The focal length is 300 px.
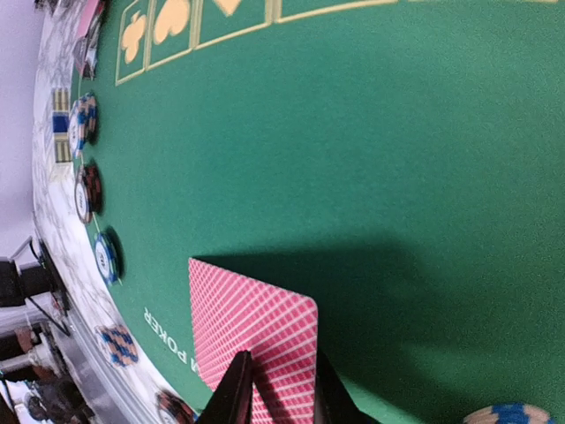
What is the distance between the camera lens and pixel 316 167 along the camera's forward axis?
0.092 meters

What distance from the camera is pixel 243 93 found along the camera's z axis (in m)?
0.106

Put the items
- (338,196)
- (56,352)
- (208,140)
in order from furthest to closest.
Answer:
(56,352), (208,140), (338,196)

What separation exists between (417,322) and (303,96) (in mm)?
76

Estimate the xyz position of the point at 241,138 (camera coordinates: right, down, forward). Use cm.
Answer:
(-1.2, -2.6, 10.9)

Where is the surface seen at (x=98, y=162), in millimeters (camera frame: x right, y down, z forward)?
(-136, -36, 206)

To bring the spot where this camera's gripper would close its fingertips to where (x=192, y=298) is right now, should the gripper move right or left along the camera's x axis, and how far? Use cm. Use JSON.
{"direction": "left", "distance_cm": 4.1}

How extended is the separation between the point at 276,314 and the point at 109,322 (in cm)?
25.5

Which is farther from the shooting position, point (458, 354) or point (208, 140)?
point (208, 140)

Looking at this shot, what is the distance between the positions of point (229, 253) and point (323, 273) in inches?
1.69

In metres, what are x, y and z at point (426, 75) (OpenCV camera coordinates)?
(0.039, -0.035, 0.067)

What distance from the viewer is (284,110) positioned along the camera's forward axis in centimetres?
9.6

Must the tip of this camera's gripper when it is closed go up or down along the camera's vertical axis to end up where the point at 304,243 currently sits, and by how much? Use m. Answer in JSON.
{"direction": "up", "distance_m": 0.041}

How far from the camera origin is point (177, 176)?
13.8cm

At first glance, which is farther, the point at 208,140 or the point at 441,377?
the point at 208,140

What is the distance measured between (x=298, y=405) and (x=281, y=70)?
0.106 metres

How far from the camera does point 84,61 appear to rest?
0.192m

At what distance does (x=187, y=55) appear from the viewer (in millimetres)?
123

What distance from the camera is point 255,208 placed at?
11.0 cm

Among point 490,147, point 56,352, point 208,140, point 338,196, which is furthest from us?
point 56,352

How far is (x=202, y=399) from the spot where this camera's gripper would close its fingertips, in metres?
0.105

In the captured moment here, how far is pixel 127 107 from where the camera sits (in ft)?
0.542

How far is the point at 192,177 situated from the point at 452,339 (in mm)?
117

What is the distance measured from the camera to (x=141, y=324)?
0.195 meters

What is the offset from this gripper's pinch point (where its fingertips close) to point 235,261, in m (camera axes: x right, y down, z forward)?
(-0.017, -0.031, 0.027)

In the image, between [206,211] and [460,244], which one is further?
[206,211]

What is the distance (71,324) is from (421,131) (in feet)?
1.885
